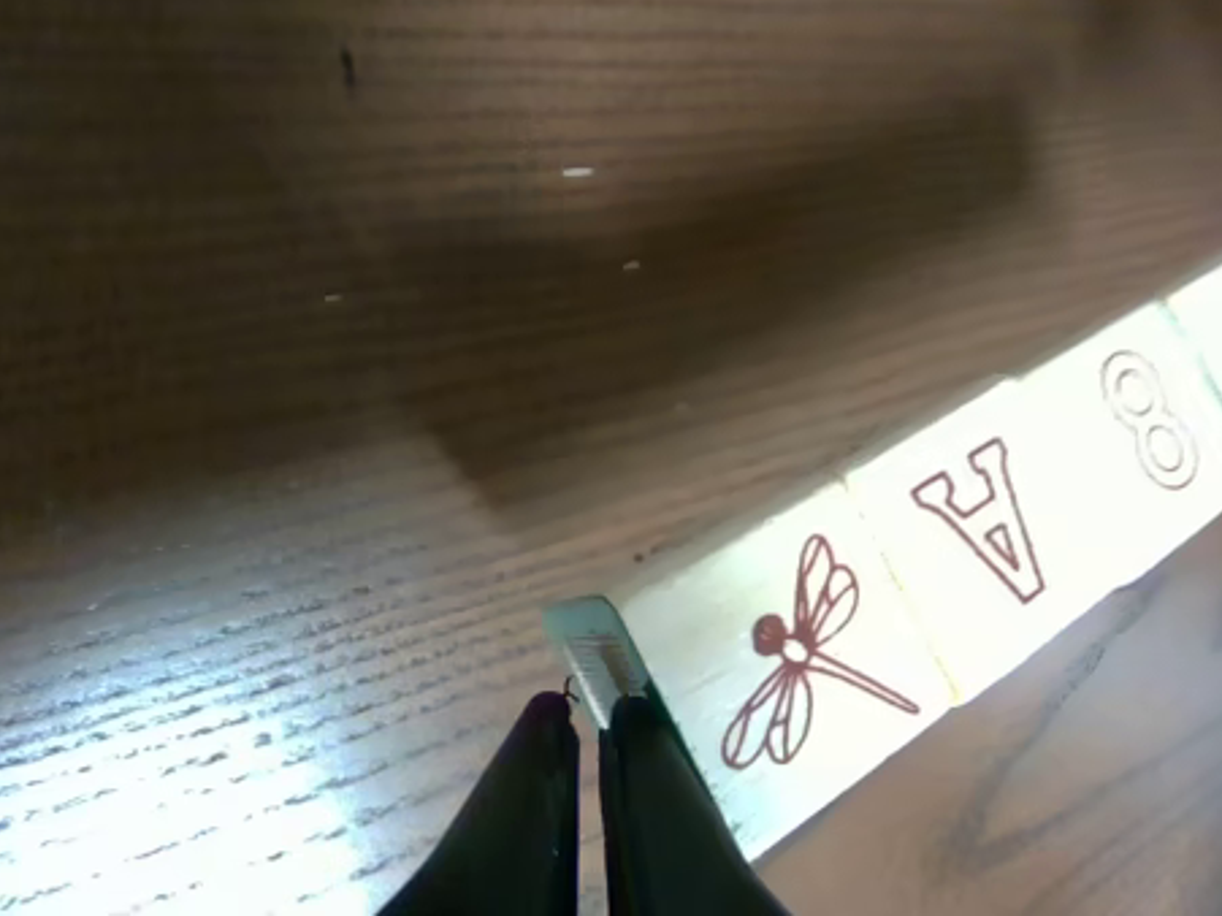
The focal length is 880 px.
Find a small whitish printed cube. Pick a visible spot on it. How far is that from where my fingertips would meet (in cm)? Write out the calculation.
Where the fingertips would meet: at (583, 742), depth ≈ 9.5 cm
Small whitish printed cube: at (797, 681), depth ≈ 9.3 cm
Forward = object depth - fingertip depth = 9.3 - 9.5 = -0.2 cm
Right of the fingertips ≈ 2.3 cm
Down from the fingertips ≈ -0.7 cm
Distance = √(forward² + right² + down²) = √((-0.2)² + 2.3² + (-0.7)²) = 2.4 cm
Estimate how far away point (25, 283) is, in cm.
10.4
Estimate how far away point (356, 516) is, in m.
0.129
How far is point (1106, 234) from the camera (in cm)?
22.3
